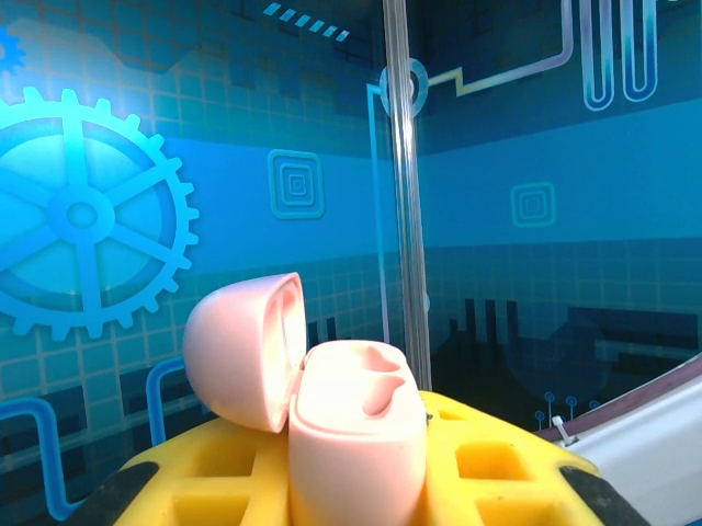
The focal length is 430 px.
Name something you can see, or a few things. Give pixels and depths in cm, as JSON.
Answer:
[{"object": "open pink charging case", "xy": [357, 439], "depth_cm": 5.5}]

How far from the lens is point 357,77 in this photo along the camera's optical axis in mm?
839

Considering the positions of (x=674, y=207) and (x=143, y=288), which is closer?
(x=143, y=288)

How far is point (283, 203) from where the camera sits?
2.334 feet

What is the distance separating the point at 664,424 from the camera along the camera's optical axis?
210 millimetres

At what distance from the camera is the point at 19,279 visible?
0.460m

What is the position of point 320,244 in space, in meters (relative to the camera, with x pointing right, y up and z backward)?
(-0.054, 0.031, -0.768)

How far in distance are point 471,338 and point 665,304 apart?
335 millimetres

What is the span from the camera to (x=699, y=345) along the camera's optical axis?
1.981 ft

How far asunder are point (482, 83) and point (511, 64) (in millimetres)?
60

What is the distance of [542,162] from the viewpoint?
729 mm

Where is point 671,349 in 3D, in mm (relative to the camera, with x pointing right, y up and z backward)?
(476, -129, -627)

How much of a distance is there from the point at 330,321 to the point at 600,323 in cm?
45.4

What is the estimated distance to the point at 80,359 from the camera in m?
0.499

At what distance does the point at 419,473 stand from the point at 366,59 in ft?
3.002

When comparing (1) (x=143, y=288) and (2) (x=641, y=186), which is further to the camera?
(2) (x=641, y=186)

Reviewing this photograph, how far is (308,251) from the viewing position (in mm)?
748

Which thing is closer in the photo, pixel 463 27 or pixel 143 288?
pixel 143 288
